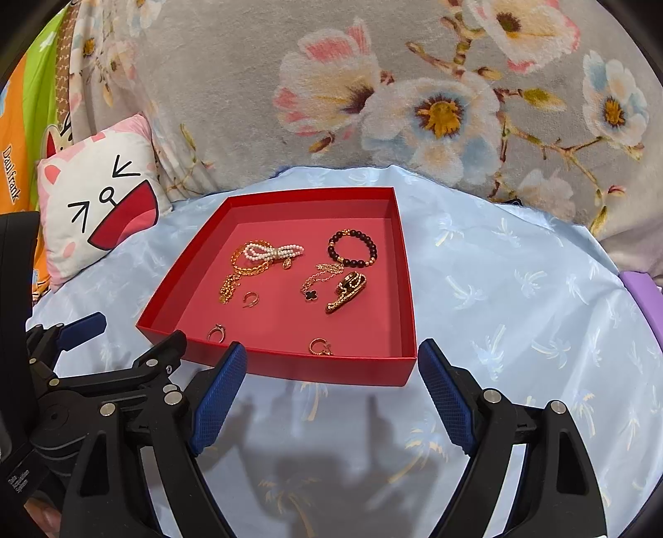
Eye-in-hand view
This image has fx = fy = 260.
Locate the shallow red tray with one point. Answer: 314,366
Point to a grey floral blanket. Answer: 414,103
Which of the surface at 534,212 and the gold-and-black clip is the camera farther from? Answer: the surface at 534,212
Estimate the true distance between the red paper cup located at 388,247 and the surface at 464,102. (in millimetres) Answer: not in this picture
